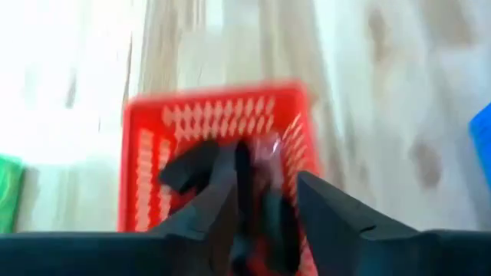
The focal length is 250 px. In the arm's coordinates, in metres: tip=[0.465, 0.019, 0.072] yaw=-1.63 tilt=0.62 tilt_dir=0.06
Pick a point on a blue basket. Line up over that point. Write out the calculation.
Blue basket: at (479, 125)
Where the gripper would land: (270, 192)
Offset right in the picture ~ 0.156 m
Offset up in the picture ~ 0.047 m
Picture right, in the arm's axes = (cos(yaw), sin(yaw)) = (cos(-1.63), sin(-1.63)) = (-0.059, -0.998)
Picture up, in the arm's axes = (-sin(yaw), cos(yaw)) = (0.998, -0.059)
Move = offset right * picture right + offset up * picture up = 0.156 * (-0.059, -0.998) + 0.047 * (0.998, -0.059) = (0.038, -0.158) m
Goal = tip + move = (0.465, 0.019) + (0.038, -0.158) = (0.503, -0.139) m
Distance to move = sqrt(0.038**2 + (-0.158)**2) = 0.163 m
Lined up before moving (within 0.02 m)? 0.163 >= 0.02, so no
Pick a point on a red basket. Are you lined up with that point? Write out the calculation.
Red basket: at (225, 114)
Where the gripper would land: (270, 192)
Offset right in the picture ~ -0.029 m
Offset up in the picture ~ 0.052 m
Picture right, in the arm's axes = (cos(yaw), sin(yaw)) = (cos(-1.63), sin(-1.63)) = (-0.059, -0.998)
Picture up, in the arm's axes = (-sin(yaw), cos(yaw)) = (0.998, -0.059)
Move = offset right * picture right + offset up * picture up = -0.029 * (-0.059, -0.998) + 0.052 * (0.998, -0.059) = (0.054, 0.026) m
Goal = tip + move = (0.465, 0.019) + (0.054, 0.026) = (0.519, 0.045) m
Distance to move = sqrt(0.054**2 + 0.026**2) = 0.060 m
Lined up (within 0.02 m)? 0.060 >= 0.02, so no
